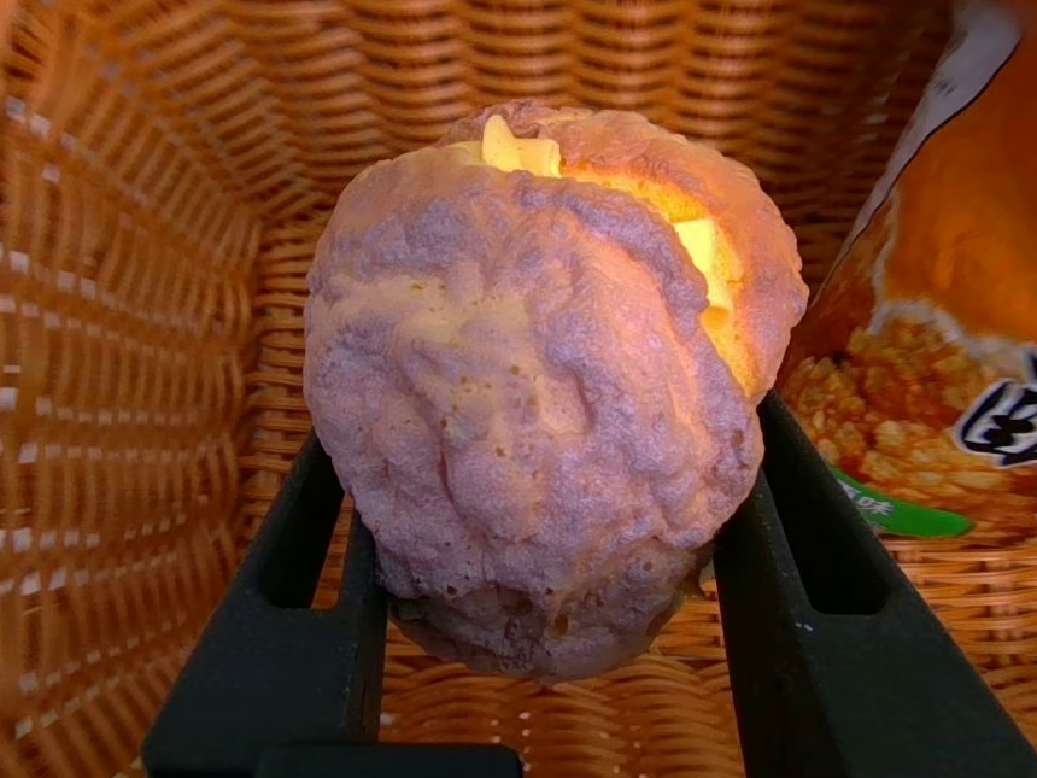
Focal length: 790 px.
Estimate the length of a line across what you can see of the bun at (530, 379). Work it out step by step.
True size ≈ 7.7 cm
Endpoints: (452, 660), (606, 112)
Size in the image = sqrt((606 - 452)^2 + (660 - 112)^2) = 569 px
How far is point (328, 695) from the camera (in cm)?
7.9
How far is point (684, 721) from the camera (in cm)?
17.2
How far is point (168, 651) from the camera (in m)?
0.172
